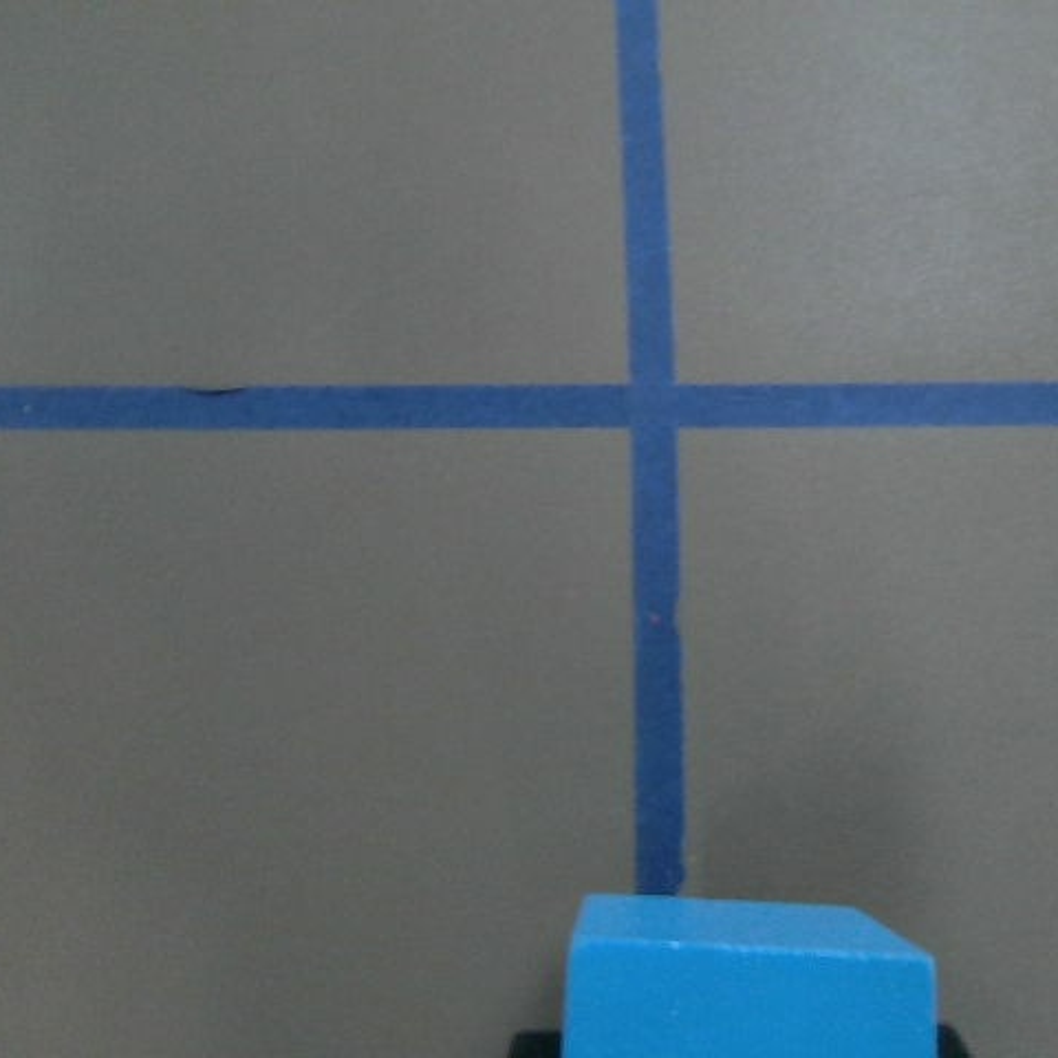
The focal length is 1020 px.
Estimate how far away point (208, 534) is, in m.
0.22
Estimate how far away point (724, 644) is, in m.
0.21
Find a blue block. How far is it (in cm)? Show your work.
Pixel: (675, 979)
Edge pixels: (569, 976), (933, 976)
Apparent size = 933 - 569 = 364 px
Actual size: about 4.7 cm
Depth = focal length * actual size / apparent size = 1020 * 4.7 / 364 = 13.2 cm
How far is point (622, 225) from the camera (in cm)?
23.1
